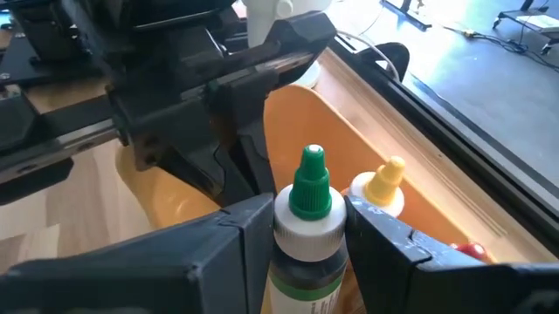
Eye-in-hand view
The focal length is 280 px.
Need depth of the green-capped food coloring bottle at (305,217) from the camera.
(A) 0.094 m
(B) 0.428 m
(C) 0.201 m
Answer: (A)
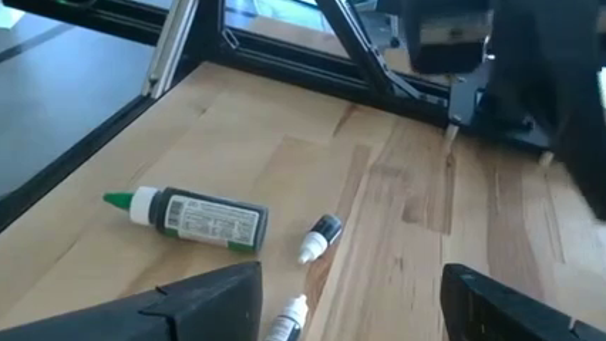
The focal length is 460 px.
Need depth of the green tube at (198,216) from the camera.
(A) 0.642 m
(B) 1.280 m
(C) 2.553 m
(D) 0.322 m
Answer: (D)
